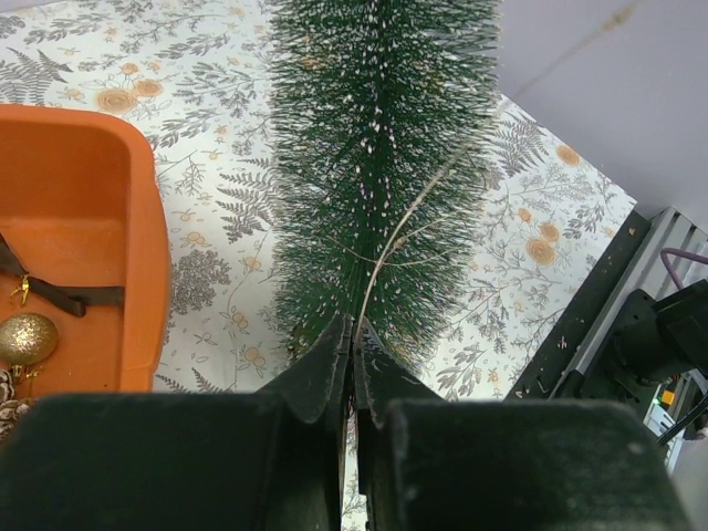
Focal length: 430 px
What's nearer the camera in this picture, the spot at pixel (550, 308) or the spot at pixel (462, 215)?
The spot at pixel (462, 215)
Which is at less depth: the spot at pixel (415, 343) or the spot at pixel (559, 352)?
The spot at pixel (415, 343)
Is it the case that the spot at pixel (62, 87) lies farther from the camera than the spot at pixel (337, 75)? (Y/N)
Y
What is the depth value of the spot at pixel (625, 479)?
~3.0 cm
how far is the spot at pixel (462, 215) from the spot at pixel (625, 479) in real life
~19.3 cm
Between the spot at pixel (62, 87) and the spot at pixel (550, 308), what's the distance?
~60.0 cm
